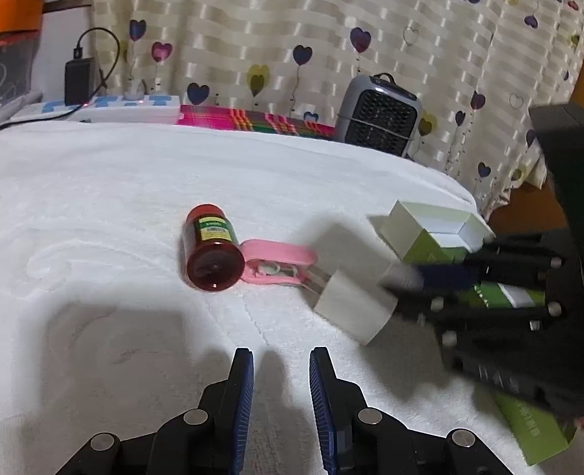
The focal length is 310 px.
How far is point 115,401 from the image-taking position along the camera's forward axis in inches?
4.06

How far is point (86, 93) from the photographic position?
1.051 ft

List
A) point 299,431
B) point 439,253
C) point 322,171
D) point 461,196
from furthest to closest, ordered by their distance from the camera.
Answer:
point 461,196 → point 322,171 → point 439,253 → point 299,431

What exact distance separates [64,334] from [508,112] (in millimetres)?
1077

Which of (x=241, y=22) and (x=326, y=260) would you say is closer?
(x=326, y=260)

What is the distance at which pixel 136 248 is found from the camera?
0.17 meters

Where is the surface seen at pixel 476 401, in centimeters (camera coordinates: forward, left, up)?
(15.7, -12.6, -10.4)

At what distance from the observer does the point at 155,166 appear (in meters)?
0.25

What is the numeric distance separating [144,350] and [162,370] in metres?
0.01

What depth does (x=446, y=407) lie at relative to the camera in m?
0.15

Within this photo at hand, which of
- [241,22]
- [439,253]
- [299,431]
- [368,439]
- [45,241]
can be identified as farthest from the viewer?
[241,22]

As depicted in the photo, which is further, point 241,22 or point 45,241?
point 241,22

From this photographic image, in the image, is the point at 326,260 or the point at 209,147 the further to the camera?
the point at 209,147

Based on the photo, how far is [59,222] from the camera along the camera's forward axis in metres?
0.17

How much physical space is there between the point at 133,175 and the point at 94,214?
0.195 feet

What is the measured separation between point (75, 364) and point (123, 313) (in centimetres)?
3.8

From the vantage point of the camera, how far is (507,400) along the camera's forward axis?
0.496ft

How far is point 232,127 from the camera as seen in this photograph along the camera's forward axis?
425 mm

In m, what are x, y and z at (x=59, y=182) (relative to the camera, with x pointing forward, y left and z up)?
(0.198, 0.187, 0.052)

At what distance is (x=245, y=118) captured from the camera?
478 mm

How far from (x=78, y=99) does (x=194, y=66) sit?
0.27 m

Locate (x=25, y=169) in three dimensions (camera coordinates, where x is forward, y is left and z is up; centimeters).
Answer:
(19.7, 23.7, 7.1)

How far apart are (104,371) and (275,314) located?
9.8 cm
